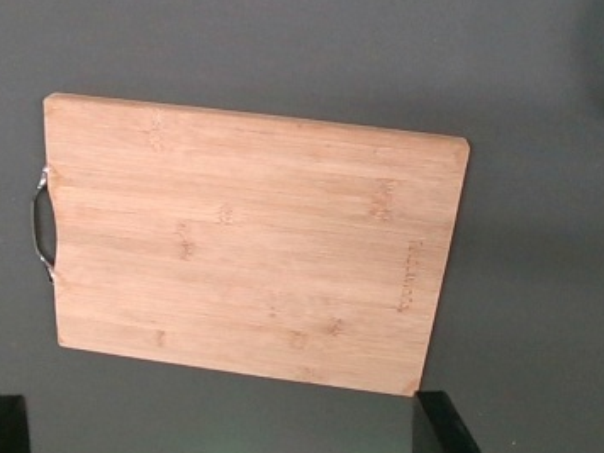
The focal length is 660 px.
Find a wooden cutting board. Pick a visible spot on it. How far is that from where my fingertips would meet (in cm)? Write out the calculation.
Where the fingertips would meet: at (223, 435), depth ≈ 16.4 cm
Wooden cutting board: at (265, 246), depth ≈ 54.3 cm
Ahead = object depth - fingertip depth = 54.3 - 16.4 = 37.9 cm
Right of the fingertips ≈ 1.1 cm
Down from the fingertips ≈ -1.3 cm
Straight-line distance = √(ahead² + right² + down²) = √(37.9² + 1.1² + (-1.3)²) = 37.9 cm
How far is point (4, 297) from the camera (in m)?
0.609
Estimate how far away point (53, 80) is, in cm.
52.2
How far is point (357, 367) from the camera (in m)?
0.578
